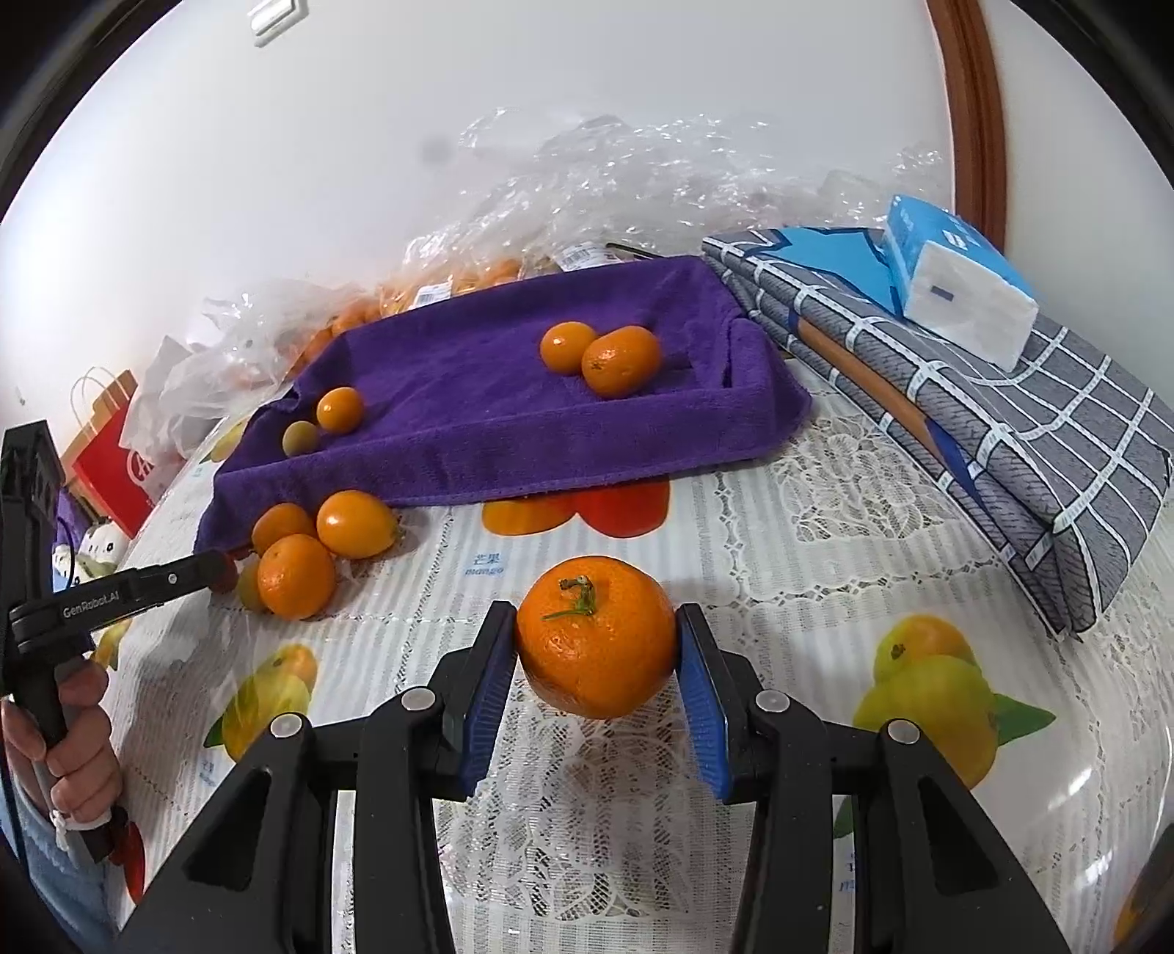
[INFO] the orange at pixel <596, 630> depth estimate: 98 mm
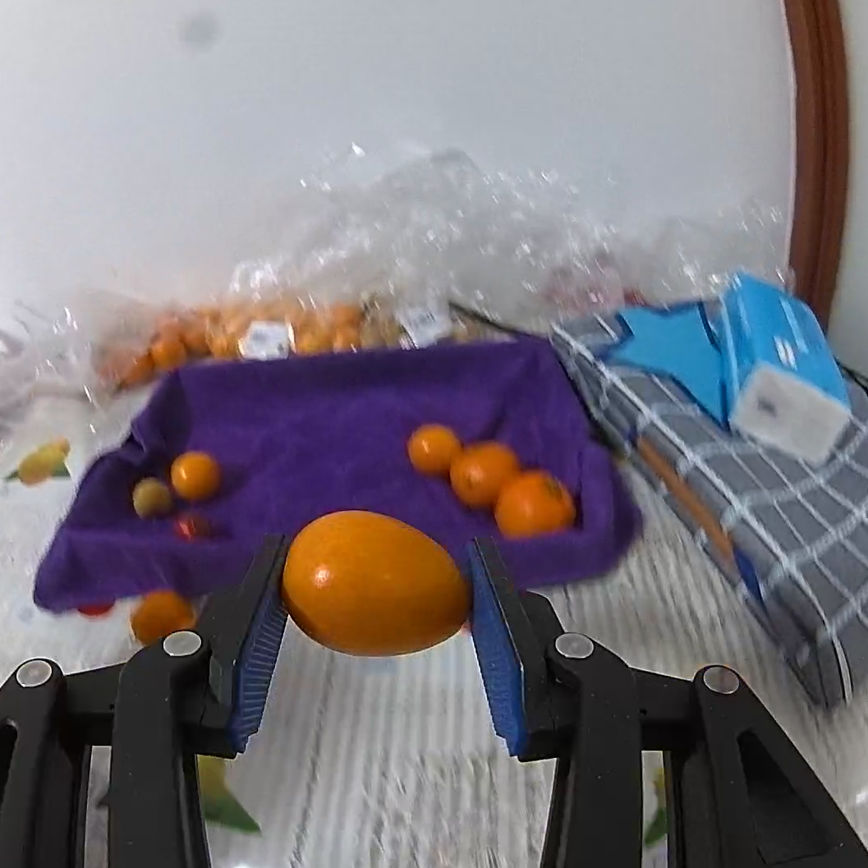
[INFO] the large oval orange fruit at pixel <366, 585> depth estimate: 96 mm
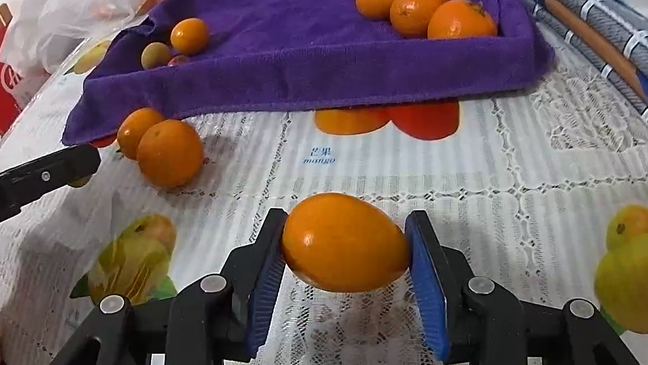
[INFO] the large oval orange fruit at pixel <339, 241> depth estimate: 96 mm
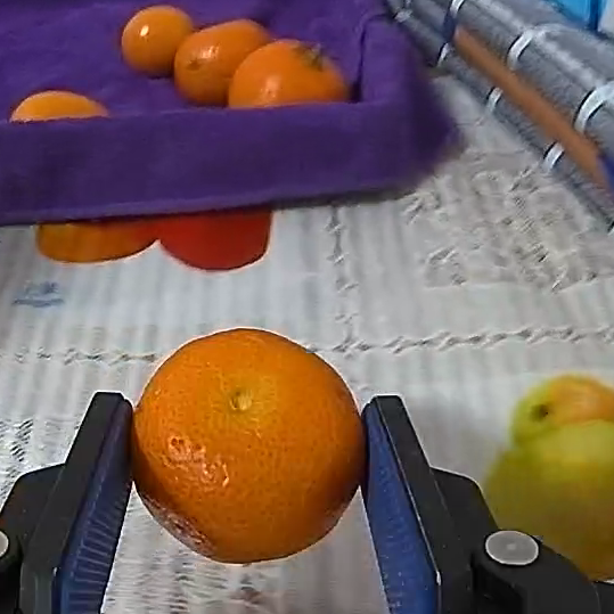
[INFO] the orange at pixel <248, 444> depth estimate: 97 mm
